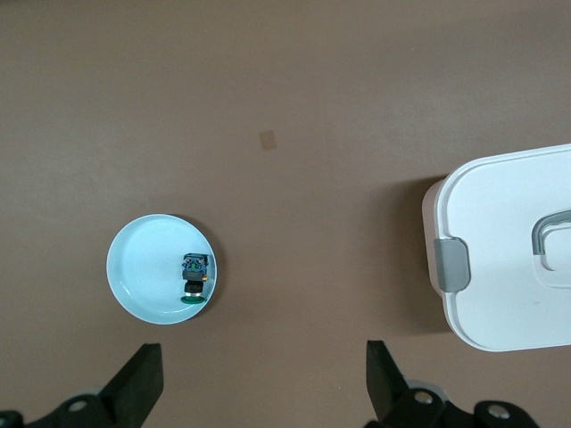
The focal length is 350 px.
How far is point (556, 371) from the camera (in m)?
0.559
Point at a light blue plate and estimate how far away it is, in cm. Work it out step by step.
Pixel: (147, 250)
Endpoints: (161, 214), (161, 324)
Span in pixels = 324 - 214 = 110 px
Physical span ≈ 18.4 cm
Depth = focal length × physical span / span in pixels = 350 × 18.4 / 110 = 58.5 cm
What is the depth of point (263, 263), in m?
0.573
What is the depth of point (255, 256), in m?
0.573
